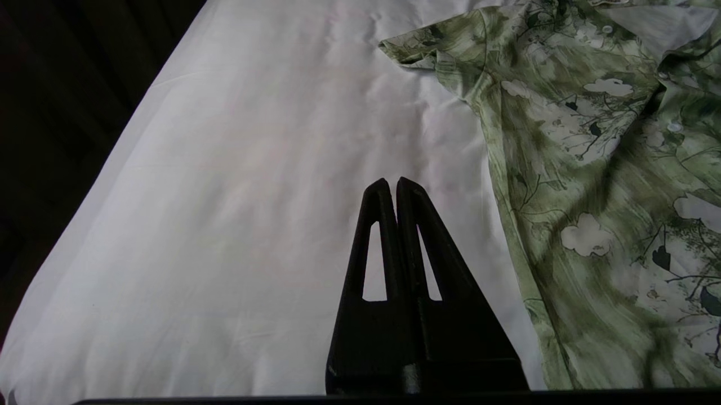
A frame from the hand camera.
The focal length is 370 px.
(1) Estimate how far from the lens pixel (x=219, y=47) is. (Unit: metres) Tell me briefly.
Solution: Approximately 0.49 meters.
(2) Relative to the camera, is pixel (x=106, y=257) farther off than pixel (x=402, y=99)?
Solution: no
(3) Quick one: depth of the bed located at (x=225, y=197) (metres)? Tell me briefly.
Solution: Approximately 0.34 meters.
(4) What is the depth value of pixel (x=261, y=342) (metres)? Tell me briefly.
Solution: Depth: 0.27 meters.
